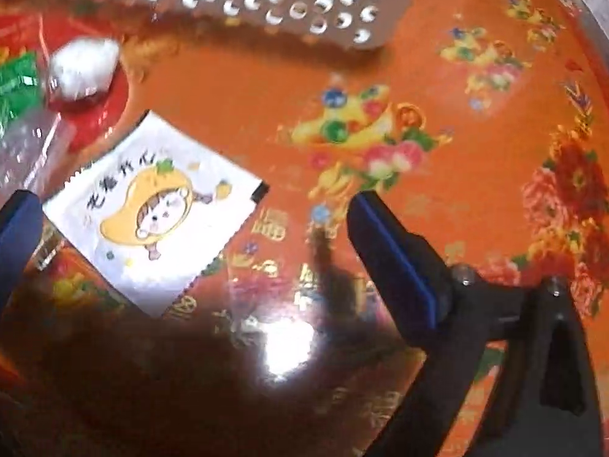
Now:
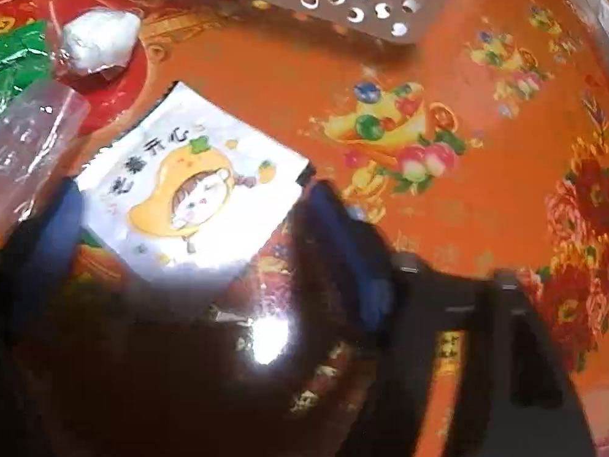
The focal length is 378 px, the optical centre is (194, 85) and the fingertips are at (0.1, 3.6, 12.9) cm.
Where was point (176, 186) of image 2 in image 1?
[142, 201]
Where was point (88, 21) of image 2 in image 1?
[71, 50]
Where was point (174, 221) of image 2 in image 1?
[139, 232]
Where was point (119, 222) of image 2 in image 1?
[92, 232]
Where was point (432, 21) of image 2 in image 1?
[400, 24]
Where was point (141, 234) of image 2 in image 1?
[110, 243]
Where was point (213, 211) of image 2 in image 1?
[174, 223]
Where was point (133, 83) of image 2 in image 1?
[115, 104]
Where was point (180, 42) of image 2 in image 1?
[159, 63]
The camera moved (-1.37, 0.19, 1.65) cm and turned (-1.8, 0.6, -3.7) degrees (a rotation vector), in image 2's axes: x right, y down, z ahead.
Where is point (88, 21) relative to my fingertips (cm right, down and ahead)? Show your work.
Same point in image 1: (71, 50)
Lens distortion: small
With the camera's turn undone = (71, 50) rotated by (1.8, -0.6, 3.7) degrees = (69, 30)
Shift in x = 69 − 88 = -19 px
Pixels from centre = 69 − 194 = -125 px
Depth = (focal length × move right − pixels from centre × move ahead) ÷ shift = (378 × (-1.37) − (-125) × 1.65) ÷ (-19) = (-517.86 − (-206.25)) ÷ (-19) = -311.61 ÷ (-19) = 16.4 cm
Right of the camera ≈ -4.8 cm
Down from the camera ≈ -2.9 cm
From the fingertips = (right, down, depth) − fingertips = (-4.8, -2.9, 16.4) − (0.1, 3.6, 12.9) = (-4.9, -6.5, 3.5) cm
Between the fingers? no
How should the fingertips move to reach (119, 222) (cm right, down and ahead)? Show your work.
Same point in image 1: (92, 232)
Lens distortion: too large to triangulate
Estimated depth ≈ 11.9 cm
Right of the camera ≈ -2.5 cm
Down from the camera ≈ 4.6 cm
From the fingertips = (right, down, depth) − fingertips = (-2.5, 4.6, 11.9) − (0.1, 3.6, 12.9) = (-2.6, 1.0, -1.0) cm
Between the fingers? maybe
